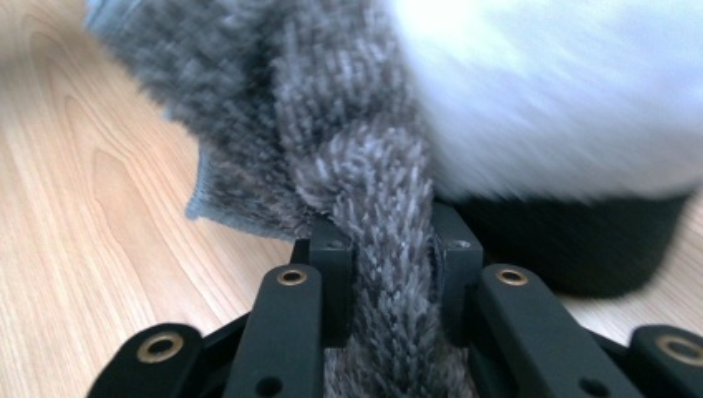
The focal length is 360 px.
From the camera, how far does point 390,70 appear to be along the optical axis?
0.258 feet

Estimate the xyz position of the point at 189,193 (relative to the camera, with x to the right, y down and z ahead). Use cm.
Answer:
(-8.5, -0.3, 18.9)

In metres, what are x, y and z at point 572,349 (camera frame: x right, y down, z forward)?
(0.032, 0.022, 0.052)

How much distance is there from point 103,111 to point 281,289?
227mm

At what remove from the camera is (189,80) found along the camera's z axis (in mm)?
78

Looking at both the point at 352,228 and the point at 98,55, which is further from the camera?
the point at 98,55

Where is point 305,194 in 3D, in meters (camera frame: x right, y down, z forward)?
(-0.011, -0.001, 0.088)

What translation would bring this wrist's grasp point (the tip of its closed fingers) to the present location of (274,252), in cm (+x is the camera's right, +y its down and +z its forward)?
(-4.4, 1.9, 5.4)

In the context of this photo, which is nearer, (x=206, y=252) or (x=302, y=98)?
(x=302, y=98)

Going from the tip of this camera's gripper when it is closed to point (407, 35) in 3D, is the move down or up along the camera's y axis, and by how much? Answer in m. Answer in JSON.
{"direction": "up", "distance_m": 0.041}

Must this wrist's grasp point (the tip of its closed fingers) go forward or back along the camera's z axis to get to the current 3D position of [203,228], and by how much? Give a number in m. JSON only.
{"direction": "forward", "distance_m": 0.067}

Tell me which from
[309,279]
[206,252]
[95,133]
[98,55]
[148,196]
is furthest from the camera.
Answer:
[98,55]

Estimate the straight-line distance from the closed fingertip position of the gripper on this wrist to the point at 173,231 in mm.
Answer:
121

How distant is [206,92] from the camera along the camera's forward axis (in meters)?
0.08

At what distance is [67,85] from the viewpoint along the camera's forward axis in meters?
0.24

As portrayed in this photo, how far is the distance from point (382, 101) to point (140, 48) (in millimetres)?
52

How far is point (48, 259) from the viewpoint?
0.623ft

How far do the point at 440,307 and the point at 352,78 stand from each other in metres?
0.05

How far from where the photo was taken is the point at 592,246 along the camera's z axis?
109 mm

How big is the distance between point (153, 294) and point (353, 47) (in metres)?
0.15

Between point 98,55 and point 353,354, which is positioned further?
point 98,55

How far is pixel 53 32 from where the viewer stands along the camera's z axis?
0.892ft

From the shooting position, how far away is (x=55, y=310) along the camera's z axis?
0.18 m

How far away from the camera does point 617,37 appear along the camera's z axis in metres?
0.08

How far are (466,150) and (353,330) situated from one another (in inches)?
1.86

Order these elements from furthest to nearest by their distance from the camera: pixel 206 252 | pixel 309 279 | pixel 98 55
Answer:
pixel 98 55
pixel 206 252
pixel 309 279

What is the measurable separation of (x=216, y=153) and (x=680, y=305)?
0.17 metres
